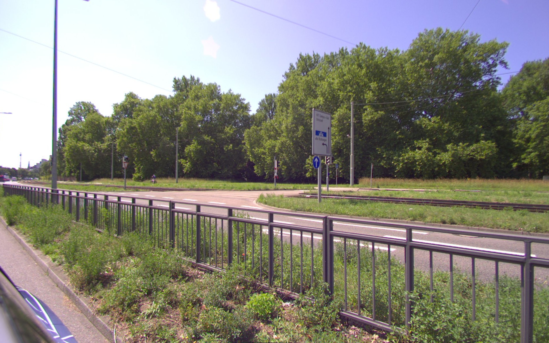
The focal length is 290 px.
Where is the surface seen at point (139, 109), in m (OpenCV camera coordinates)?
(-33.19, -14.98, 72.58)

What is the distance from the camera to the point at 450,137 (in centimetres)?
4031

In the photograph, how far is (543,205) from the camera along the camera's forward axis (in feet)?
46.6

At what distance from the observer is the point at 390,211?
1084 centimetres

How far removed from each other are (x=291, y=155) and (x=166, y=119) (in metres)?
40.7

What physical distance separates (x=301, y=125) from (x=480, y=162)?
25464 millimetres

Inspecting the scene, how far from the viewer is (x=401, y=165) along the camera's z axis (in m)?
37.1

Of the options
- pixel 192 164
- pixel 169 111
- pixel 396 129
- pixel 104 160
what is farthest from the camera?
pixel 104 160

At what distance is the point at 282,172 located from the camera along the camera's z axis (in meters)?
52.5

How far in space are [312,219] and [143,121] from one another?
63306mm

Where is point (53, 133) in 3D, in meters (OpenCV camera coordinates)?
(-8.34, -1.40, 10.97)

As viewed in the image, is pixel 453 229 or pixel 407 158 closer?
pixel 453 229

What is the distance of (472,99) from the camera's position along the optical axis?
41.7 m

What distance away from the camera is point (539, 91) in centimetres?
5095

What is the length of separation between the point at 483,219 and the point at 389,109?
37937mm

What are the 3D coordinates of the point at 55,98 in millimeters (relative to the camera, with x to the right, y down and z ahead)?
(-8345, -2721, 11087)

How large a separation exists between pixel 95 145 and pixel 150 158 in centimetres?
2426

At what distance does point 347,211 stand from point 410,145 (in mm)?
34963

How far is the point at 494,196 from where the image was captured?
16.6 m

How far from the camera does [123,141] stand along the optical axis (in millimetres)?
66202

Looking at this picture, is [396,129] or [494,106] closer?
[494,106]

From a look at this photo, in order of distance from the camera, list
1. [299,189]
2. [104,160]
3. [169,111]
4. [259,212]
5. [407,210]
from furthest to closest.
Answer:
[104,160], [169,111], [299,189], [259,212], [407,210]

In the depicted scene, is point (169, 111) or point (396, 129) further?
point (169, 111)
